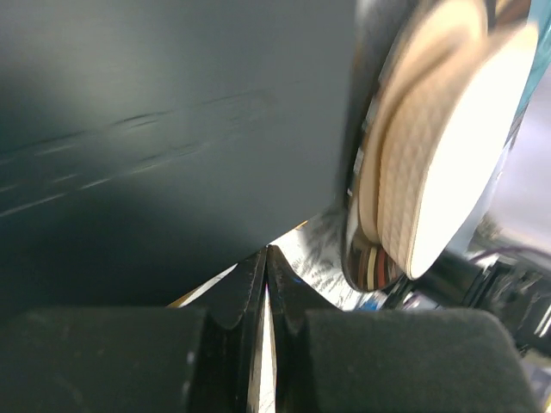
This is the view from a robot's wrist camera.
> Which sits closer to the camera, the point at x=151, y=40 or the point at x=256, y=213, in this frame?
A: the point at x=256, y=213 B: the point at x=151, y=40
B
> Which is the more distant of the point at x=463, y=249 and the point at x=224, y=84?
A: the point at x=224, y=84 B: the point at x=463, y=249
B
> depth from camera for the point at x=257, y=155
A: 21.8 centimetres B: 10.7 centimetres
B
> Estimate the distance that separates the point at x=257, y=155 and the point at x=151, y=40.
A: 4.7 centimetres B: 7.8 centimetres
A
